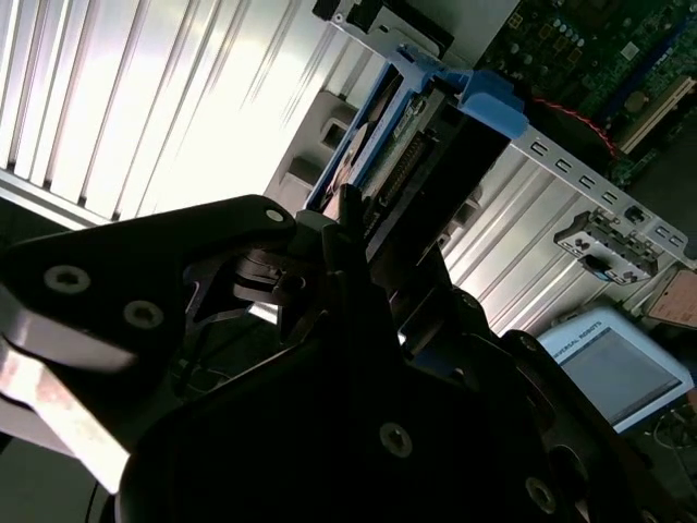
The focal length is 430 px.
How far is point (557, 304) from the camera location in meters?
0.560

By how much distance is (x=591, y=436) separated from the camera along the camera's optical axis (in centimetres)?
9.8

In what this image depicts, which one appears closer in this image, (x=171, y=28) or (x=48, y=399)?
(x=48, y=399)

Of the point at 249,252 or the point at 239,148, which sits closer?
the point at 249,252

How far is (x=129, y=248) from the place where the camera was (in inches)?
3.15

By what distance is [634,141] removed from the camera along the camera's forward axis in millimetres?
418

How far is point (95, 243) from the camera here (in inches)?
3.05

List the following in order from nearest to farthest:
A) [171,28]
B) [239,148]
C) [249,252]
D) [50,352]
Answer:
[50,352] → [249,252] → [171,28] → [239,148]

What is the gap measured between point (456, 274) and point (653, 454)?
2037 mm

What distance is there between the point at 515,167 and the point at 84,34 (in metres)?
0.455

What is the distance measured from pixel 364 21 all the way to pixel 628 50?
28.9 cm

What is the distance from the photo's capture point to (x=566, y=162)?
28.5 centimetres

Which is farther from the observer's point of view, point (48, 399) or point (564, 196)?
point (564, 196)

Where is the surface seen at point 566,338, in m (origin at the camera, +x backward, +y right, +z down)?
(-0.544, 0.279, 0.101)

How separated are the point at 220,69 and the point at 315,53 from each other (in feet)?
0.312

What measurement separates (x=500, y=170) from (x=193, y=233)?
440 mm

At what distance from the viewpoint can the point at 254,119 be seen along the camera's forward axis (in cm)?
44.6

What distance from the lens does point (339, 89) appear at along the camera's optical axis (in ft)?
1.411

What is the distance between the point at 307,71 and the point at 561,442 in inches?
15.91

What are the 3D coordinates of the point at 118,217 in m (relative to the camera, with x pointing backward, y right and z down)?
(-0.509, -0.272, -0.050)

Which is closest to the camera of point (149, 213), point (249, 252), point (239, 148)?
point (249, 252)

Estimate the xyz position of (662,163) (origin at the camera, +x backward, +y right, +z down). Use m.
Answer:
(-0.431, 0.319, -0.096)

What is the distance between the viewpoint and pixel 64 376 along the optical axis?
6.5 cm
